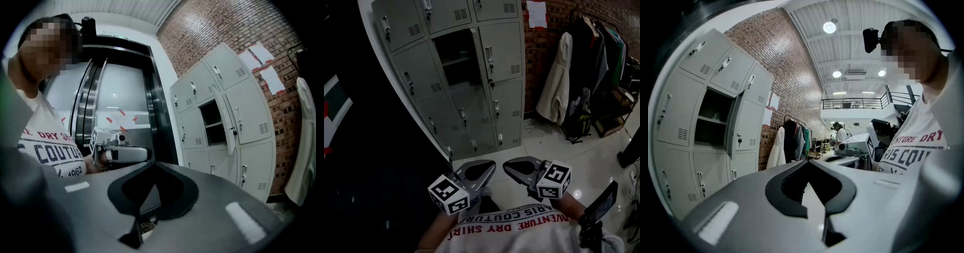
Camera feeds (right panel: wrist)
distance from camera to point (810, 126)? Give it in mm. Looks like 3349 millimetres.
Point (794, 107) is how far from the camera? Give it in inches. It's 84.9 inches away.
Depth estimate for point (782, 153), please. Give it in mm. It's roughly 1217 millimetres from the lens.
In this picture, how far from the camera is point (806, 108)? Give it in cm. I'd say 290.4 centimetres.
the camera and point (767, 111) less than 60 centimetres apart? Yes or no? no
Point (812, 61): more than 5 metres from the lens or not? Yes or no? no
